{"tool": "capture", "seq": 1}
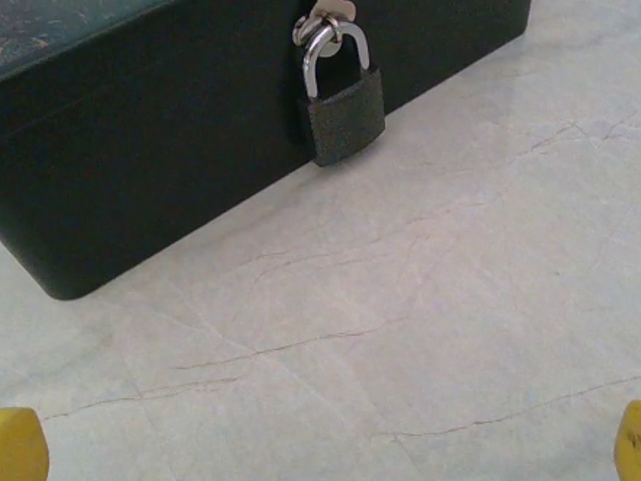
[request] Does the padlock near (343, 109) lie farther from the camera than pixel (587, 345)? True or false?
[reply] true
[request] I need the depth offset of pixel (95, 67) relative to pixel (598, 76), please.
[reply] about -9 cm
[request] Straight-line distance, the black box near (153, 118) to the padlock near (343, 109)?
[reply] about 7 cm
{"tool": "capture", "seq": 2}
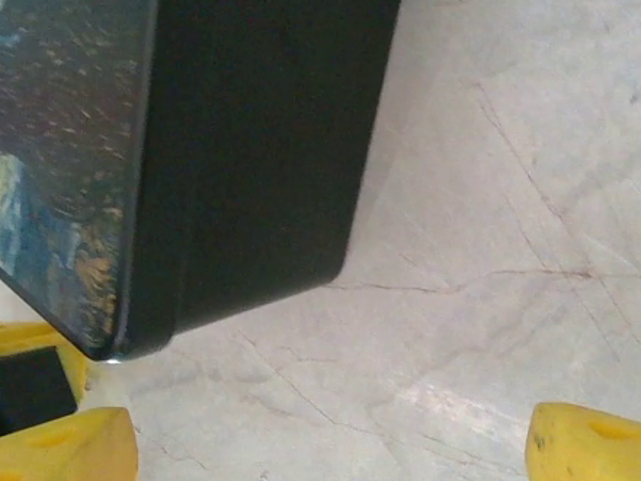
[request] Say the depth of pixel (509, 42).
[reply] about 15 cm
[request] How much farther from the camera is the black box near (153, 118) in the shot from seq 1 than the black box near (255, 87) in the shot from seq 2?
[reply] 4 cm
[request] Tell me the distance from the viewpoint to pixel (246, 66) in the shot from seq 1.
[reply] about 18 cm
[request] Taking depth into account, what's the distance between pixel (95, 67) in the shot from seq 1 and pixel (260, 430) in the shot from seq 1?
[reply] about 11 cm
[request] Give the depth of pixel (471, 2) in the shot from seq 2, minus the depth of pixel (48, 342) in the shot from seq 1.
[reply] -3 cm
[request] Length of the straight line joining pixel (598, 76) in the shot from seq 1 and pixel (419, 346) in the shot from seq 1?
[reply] about 15 cm
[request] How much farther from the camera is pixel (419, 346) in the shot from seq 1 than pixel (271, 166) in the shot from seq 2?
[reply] 3 cm
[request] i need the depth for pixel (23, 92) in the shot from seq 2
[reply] about 14 cm
